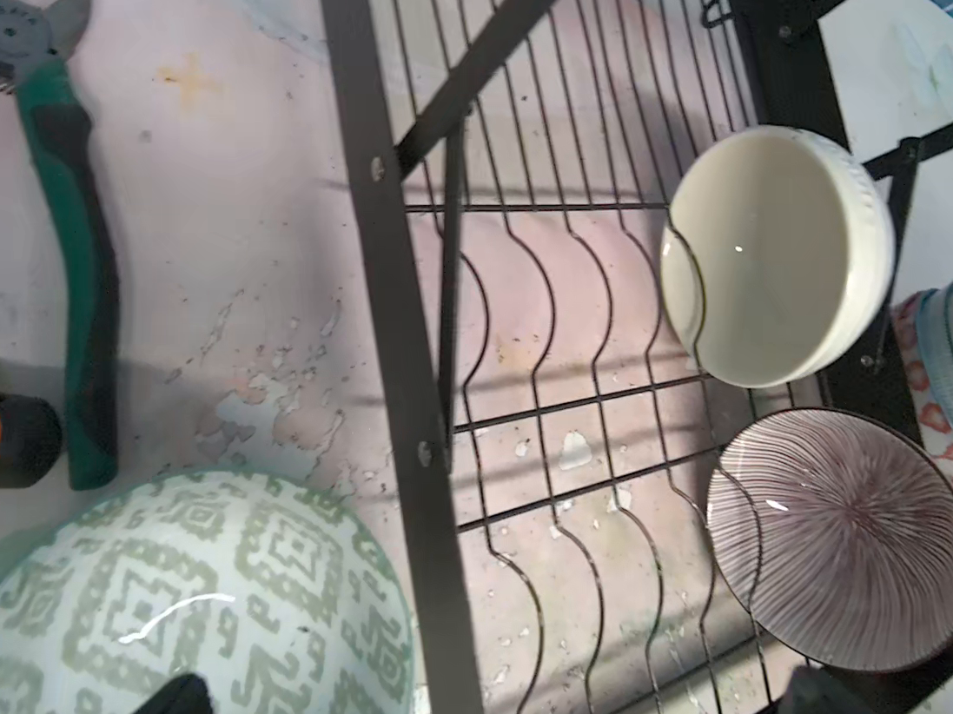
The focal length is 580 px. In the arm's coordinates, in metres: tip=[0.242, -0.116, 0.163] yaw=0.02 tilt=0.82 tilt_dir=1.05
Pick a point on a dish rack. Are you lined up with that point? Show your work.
Dish rack: pixel (388, 241)
Where the gripper would land, going straight down: (301, 586)
Error right in the picture ≈ 0.014 m
Error up in the picture ≈ 0.111 m
Picture right, in the arm's axes = (cos(yaw), sin(yaw)) = (cos(0.02), sin(0.02)) = (1.000, 0.020)
Picture up, in the arm's axes = (-sin(yaw), cos(yaw)) = (-0.020, 1.000)
Move = error right · picture right + error up · picture up = 0.014 · (1.000, 0.020) + 0.111 · (-0.020, 1.000) = (0.012, 0.111) m
Target = tip + move = (0.242, -0.116) + (0.012, 0.111) = (0.254, -0.005) m
Distance to move = √(0.012² + 0.111²) = 0.112 m
Lined up (within 0.02 m)? 0.112 ≥ 0.02, so no
